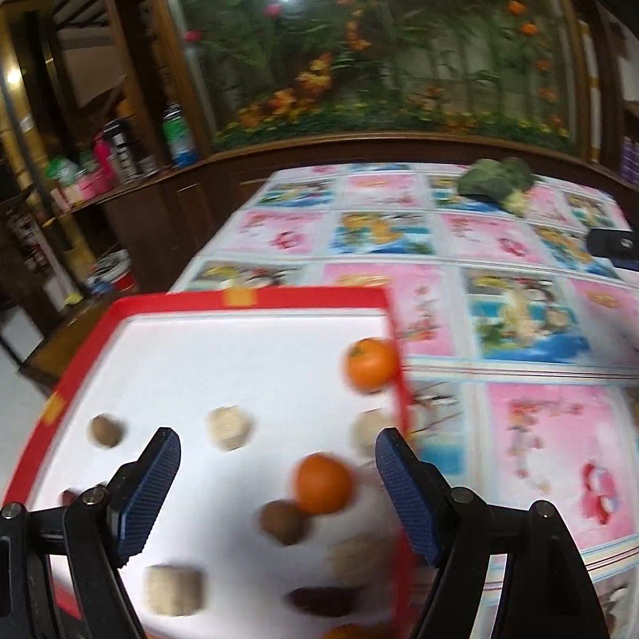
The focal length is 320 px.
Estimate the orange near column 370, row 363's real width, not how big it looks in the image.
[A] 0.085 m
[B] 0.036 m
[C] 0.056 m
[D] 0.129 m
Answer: [B]
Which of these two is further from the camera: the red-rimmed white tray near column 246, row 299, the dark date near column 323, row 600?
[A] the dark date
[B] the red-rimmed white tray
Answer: [B]
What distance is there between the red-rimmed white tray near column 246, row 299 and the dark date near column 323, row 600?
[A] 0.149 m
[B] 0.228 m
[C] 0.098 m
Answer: [B]
